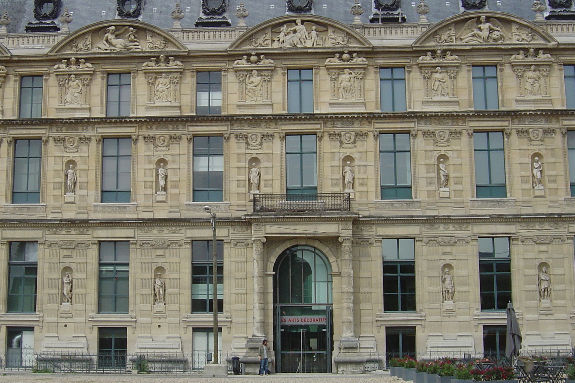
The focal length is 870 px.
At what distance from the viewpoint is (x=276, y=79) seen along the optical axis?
44.9 meters

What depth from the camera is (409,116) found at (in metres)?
44.6

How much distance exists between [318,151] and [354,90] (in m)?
3.73

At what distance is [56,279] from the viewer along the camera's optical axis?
43638 mm

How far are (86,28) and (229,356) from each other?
1847 cm

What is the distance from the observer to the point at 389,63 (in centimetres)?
4515

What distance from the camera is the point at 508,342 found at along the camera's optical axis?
34.8m

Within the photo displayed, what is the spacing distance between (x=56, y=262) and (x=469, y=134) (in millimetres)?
21961

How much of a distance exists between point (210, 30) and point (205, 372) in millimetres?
17771

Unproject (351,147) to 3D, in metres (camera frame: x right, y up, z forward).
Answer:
(3.26, 2.24, 44.42)

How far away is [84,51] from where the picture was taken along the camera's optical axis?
4502cm

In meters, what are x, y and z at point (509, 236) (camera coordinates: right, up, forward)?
(11.03, -2.24, 44.22)

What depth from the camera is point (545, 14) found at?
47.8 meters

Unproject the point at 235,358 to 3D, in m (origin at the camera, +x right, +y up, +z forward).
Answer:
(-2.49, -7.92, 41.58)

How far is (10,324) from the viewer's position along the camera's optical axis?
4346 centimetres

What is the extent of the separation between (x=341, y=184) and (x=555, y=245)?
36.1ft

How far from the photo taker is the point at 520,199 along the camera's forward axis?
44405 mm

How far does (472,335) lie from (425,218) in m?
6.13
